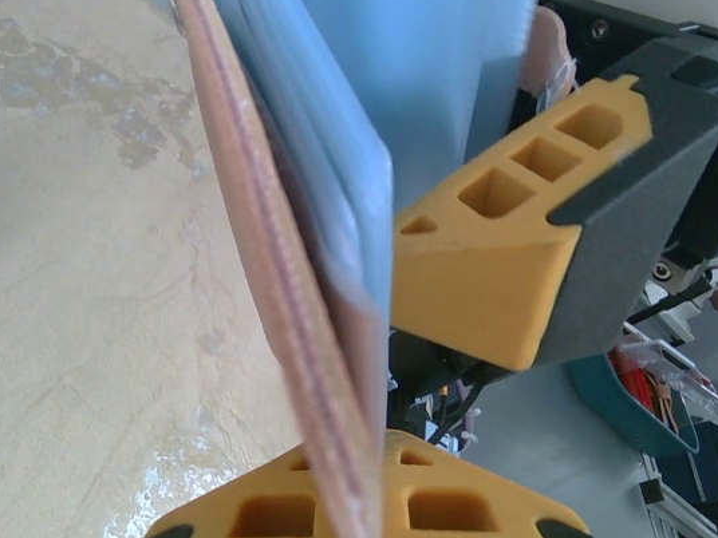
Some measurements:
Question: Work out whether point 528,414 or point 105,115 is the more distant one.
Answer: point 528,414

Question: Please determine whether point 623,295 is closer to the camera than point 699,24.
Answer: Yes.

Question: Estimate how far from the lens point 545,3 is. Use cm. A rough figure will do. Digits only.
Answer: 14

